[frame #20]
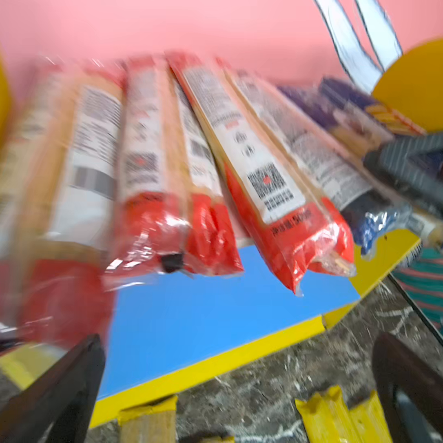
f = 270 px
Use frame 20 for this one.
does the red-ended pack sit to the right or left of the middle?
right

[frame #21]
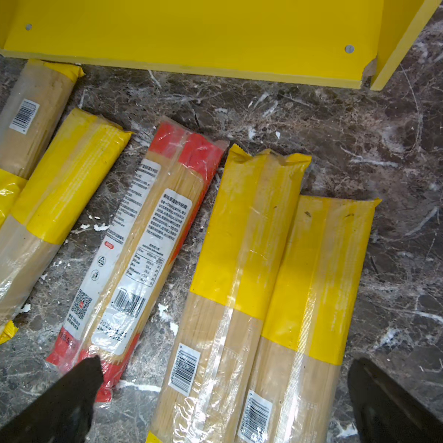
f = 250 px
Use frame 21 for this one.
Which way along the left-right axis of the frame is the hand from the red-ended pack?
right

